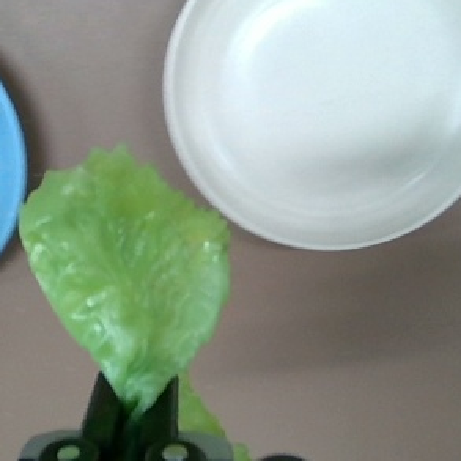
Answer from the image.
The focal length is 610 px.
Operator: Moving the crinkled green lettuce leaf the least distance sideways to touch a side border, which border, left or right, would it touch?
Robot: Left.
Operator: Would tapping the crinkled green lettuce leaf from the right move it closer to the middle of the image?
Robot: No.
